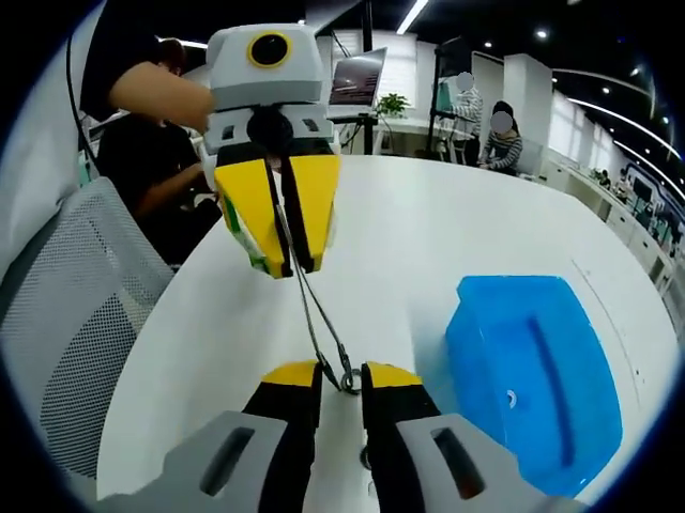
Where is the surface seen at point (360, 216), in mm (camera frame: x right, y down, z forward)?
(22, -59, 298)

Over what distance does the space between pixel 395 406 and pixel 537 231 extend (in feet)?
1.313

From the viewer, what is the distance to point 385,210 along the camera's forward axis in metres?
0.313

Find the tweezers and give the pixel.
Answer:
(317, 310)

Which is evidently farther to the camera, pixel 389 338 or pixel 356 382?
pixel 389 338

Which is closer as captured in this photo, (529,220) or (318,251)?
(318,251)

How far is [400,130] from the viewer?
1.682 meters

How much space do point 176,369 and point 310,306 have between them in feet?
0.417

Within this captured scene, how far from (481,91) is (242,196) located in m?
4.661

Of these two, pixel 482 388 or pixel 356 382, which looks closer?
pixel 482 388

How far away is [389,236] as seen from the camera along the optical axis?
259mm

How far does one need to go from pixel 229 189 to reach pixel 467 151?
234.7 centimetres

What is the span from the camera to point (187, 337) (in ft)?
0.485

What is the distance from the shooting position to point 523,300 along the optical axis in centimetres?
13.9

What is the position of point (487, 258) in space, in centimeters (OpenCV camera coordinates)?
(16.9, -0.3, 22.9)

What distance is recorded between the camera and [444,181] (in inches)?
16.92

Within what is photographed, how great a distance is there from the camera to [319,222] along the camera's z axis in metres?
0.069

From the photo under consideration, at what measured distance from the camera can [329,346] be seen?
15.2cm
